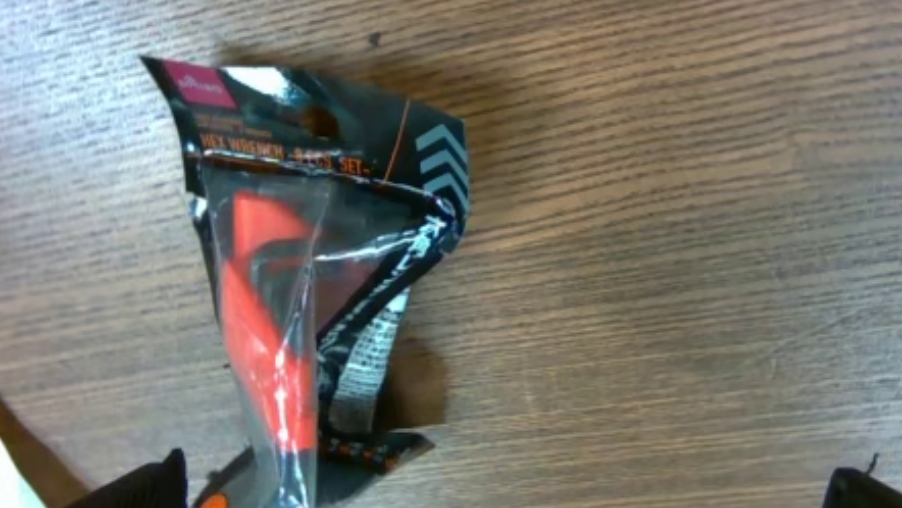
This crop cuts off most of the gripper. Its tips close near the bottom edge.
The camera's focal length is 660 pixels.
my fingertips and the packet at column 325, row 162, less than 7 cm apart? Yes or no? no
